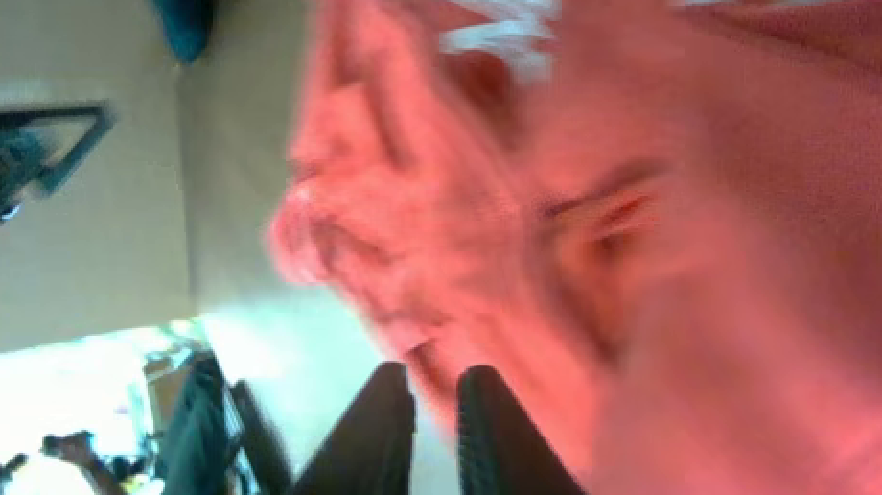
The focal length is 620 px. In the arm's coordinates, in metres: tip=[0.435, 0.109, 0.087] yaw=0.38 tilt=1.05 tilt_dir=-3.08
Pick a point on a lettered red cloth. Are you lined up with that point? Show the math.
Lettered red cloth: pixel (672, 154)
Spot straight below the gripper: (725, 304)
Offset right in the image ~ -0.018 m
Offset up in the image ~ 0.030 m
Image right, in the arm's axes = (cos(yaw), sin(yaw)) = (cos(0.38), sin(0.38)) = (0.929, 0.371)
Image up, in the arm's axes = (-sin(yaw), cos(yaw)) = (-0.371, 0.929)
Move = offset right * image right + offset up * image up = -0.018 * (0.929, 0.371) + 0.030 * (-0.371, 0.929) = (-0.028, 0.021) m
Target = tip + move = (0.435, 0.109) + (-0.028, 0.021) = (0.407, 0.130) m
Distance to move = sqrt((-0.028)**2 + 0.021**2) = 0.035 m
Lined up (within 0.02 m)? 0.035 >= 0.02, so no
